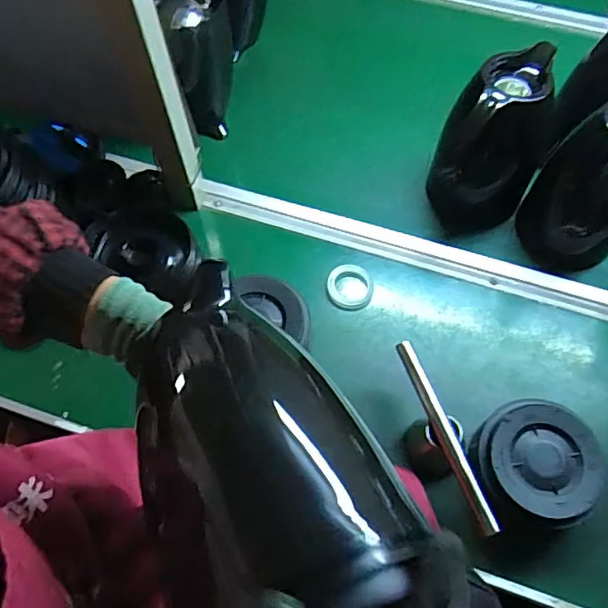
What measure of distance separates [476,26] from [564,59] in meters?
0.149

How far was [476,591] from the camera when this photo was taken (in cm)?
51.0

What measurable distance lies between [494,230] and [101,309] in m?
0.517

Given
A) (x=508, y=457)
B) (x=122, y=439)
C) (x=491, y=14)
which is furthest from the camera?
(x=491, y=14)

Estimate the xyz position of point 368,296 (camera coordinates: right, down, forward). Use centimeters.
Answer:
(7.8, -0.9, 66.4)

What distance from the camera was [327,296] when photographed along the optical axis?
2.185ft

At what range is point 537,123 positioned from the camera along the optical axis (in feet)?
2.068

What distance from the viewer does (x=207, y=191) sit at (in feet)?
2.417

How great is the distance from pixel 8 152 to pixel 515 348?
595 mm

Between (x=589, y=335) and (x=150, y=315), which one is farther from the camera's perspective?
(x=589, y=335)

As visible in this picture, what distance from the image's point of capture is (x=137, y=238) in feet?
2.115

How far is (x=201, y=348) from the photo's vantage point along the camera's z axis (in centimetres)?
36.0

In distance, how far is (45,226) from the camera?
37.8 cm

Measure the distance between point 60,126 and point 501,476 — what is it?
69.0 centimetres

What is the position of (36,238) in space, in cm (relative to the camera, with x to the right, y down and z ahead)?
(-18.1, -4.5, 36.9)

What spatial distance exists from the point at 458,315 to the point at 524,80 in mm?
269

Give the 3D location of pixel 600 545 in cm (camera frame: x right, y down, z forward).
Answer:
(29.5, 24.1, 54.1)

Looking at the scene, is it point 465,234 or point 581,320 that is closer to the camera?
point 581,320

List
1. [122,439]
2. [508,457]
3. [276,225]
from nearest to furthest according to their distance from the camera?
[508,457] < [122,439] < [276,225]

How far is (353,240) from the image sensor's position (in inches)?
27.58

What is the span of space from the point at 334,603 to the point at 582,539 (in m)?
0.450

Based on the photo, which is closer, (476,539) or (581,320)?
(476,539)

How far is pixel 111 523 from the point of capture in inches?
15.51
